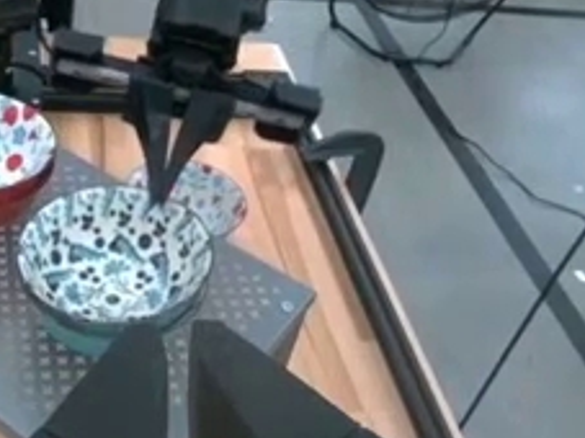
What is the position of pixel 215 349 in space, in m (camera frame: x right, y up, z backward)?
(-0.009, -0.015, -0.097)

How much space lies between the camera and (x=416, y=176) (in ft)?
8.244

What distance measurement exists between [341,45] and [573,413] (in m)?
1.514

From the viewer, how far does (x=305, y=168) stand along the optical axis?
3.209 feet

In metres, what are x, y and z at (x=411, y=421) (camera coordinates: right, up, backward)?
(0.095, -0.172, -0.749)

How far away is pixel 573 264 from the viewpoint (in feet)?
7.778

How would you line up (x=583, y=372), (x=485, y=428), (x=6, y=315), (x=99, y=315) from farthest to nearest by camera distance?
(x=583, y=372)
(x=485, y=428)
(x=6, y=315)
(x=99, y=315)

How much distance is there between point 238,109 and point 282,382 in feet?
1.620

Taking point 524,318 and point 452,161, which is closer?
point 524,318

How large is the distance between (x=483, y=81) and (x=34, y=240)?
2.708m

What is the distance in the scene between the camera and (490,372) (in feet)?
6.541

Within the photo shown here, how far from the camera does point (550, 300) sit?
223.9 cm

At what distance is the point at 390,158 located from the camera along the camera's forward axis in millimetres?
2551

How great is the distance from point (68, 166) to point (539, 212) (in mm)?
2064

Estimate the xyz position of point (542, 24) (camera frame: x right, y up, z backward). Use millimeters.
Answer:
(931, 753, -3507)

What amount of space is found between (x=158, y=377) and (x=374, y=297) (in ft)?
2.493

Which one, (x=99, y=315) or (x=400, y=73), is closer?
(x=99, y=315)

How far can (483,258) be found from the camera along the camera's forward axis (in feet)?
7.550

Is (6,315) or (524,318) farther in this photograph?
(524,318)

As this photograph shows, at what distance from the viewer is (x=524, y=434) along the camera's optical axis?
1886 mm

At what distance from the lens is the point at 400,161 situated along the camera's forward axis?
2550mm

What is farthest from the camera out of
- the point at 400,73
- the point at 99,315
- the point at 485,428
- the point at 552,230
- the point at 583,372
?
the point at 400,73

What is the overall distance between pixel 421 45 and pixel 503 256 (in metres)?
1.077
